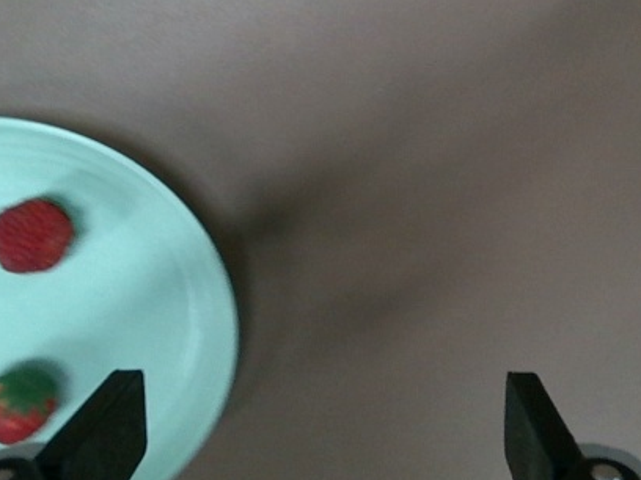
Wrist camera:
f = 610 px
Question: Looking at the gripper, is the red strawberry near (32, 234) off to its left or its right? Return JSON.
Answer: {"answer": "left"}

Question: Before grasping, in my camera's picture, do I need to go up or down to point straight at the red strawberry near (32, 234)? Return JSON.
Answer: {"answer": "up"}

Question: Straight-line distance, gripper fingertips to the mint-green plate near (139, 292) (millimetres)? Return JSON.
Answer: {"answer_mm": 155}

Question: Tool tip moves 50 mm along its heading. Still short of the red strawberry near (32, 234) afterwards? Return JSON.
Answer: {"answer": true}

